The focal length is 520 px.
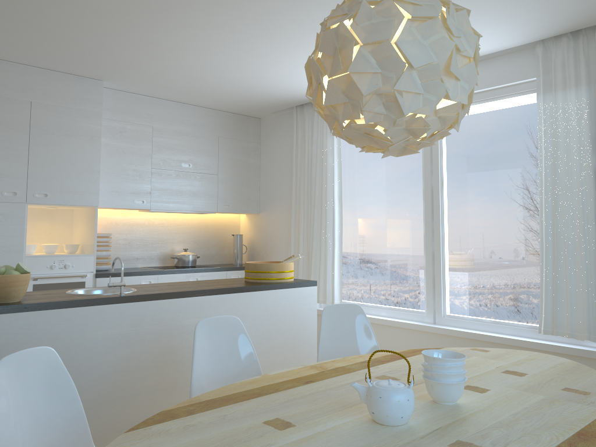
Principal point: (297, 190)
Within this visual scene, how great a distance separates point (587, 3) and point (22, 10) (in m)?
3.50

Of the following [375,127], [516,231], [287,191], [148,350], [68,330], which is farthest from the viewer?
[287,191]

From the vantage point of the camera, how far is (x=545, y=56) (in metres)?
3.73

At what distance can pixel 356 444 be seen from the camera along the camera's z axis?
139 cm

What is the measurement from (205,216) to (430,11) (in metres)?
4.75

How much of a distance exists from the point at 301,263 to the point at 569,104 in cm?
295

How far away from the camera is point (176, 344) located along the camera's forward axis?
10.1 feet

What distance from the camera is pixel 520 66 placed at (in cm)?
391

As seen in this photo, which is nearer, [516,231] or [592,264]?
[592,264]

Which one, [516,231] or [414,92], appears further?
[516,231]

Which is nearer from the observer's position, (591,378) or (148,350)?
(591,378)

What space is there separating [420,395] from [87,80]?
4.03m

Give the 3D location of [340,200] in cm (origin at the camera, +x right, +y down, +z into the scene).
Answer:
(42, 10, 515)

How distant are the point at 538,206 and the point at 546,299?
27.4 inches

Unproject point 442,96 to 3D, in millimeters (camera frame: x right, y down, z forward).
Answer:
(468, -306, 1675)

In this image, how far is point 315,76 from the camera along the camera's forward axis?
6.06ft

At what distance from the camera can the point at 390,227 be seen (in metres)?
4.83

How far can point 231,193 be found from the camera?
587 cm

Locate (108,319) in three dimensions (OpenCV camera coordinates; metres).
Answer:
(-1.04, 0.71, 2.82)

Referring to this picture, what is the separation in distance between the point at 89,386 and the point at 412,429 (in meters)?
1.92

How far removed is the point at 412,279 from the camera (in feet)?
15.1

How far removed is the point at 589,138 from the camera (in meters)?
3.44

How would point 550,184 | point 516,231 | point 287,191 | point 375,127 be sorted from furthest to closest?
point 287,191, point 516,231, point 550,184, point 375,127
